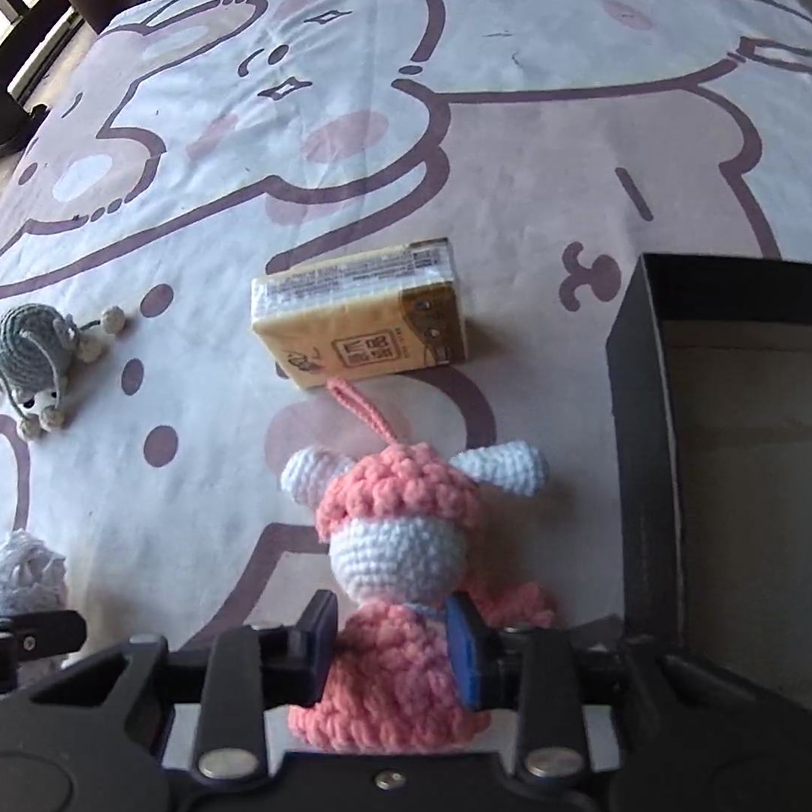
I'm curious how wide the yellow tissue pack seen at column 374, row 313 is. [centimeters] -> Roughly 7.2 centimeters.
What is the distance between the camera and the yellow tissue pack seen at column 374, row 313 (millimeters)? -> It's 187 millimeters away.
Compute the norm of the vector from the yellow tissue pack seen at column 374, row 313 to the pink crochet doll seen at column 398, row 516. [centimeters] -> 8.0 centimeters or so.
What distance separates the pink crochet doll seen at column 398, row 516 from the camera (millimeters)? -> Somewhere near 141 millimeters.
